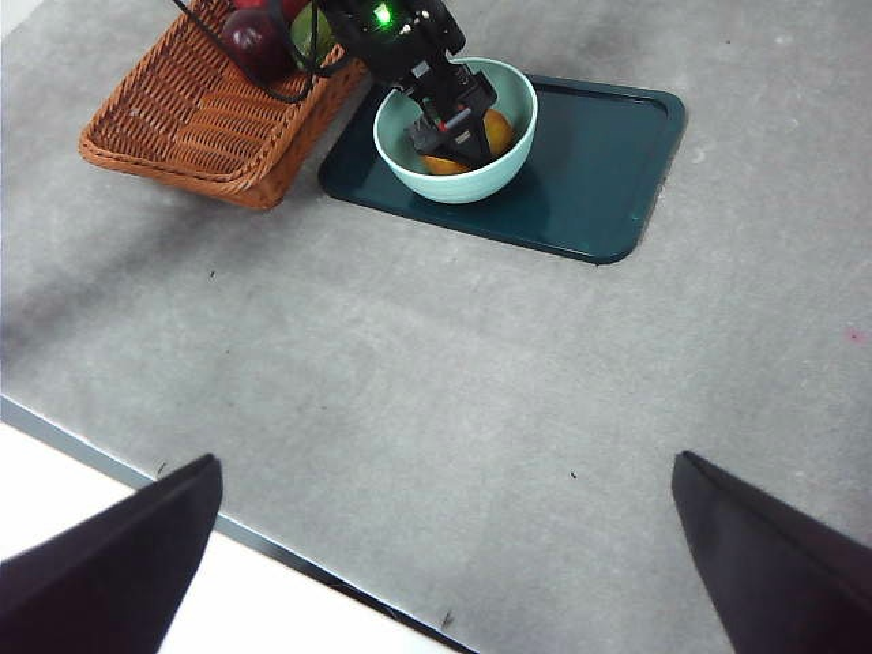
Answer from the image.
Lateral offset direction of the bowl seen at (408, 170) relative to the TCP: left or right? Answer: Left.
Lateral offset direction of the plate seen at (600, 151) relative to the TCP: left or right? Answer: Right.
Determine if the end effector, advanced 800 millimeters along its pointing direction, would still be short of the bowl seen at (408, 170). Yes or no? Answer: No.
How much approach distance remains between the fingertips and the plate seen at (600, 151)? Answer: 382 millimeters.
